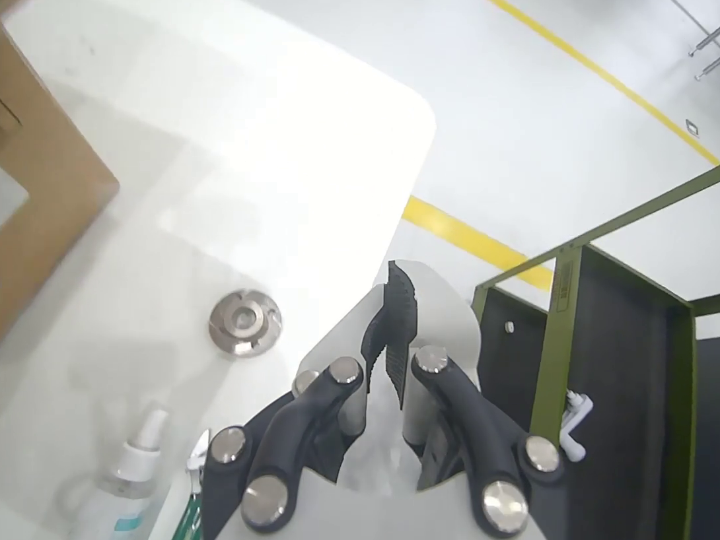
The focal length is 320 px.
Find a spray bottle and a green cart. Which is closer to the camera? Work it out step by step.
Spray bottle: pixel (107, 531), depth ~ 18.2 cm
Green cart: pixel (641, 412), depth ~ 60.7 cm
Depths: 18.2 < 60.7
Answer: spray bottle
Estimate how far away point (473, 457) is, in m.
0.07
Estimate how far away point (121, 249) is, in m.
0.26
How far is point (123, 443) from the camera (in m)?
0.22
